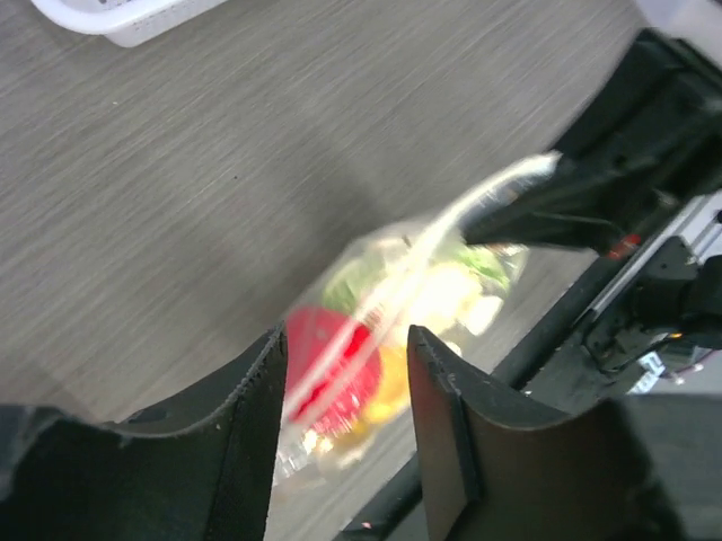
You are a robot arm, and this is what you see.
Which direction, right or left, would a camera pan that heads toward the basket at pixel (129, 23)?
a) right
b) left
Answer:
b
Splitting the photo down the middle, which half would be wrong to throw away if the part of the basket at pixel (129, 23) is needed, right or left?
a) right
b) left
Answer:
b
